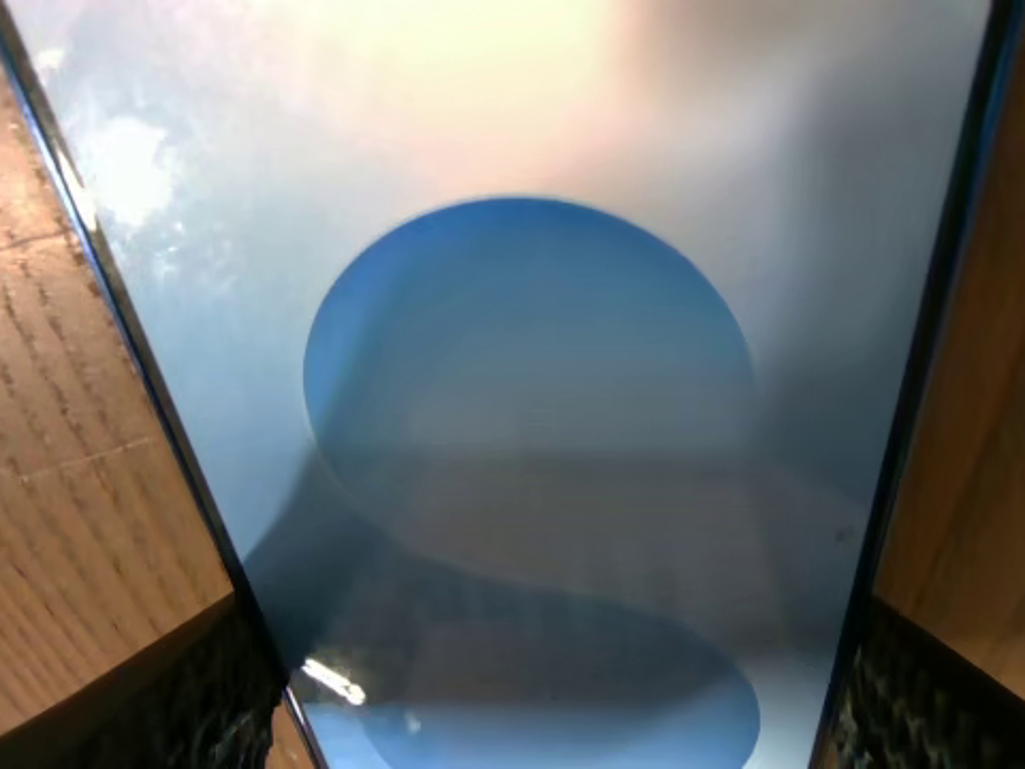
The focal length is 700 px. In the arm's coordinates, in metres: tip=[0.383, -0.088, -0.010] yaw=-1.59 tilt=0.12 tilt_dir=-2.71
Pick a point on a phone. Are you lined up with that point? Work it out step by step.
Phone: at (526, 246)
Going straight down, the gripper lands at: (555, 630)
Offset right in the image ≈ -0.003 m
Offset up in the image ≈ 0.057 m
Image right, in the arm's axes = (cos(yaw), sin(yaw)) = (cos(-1.59), sin(-1.59)) = (-0.019, -1.000)
Image up, in the arm's axes = (-sin(yaw), cos(yaw)) = (1.000, -0.019)
Move = offset right · image right + offset up · image up = -0.003 · (-0.019, -1.000) + 0.057 · (1.000, -0.019) = (0.057, 0.002) m
New position = tip + move = (0.383, -0.088) + (0.057, 0.002) = (0.440, -0.086) m
Distance to move = √(0.057² + 0.002²) = 0.057 m
Lined up (within 0.02 m)? 0.057 ≥ 0.02, so no
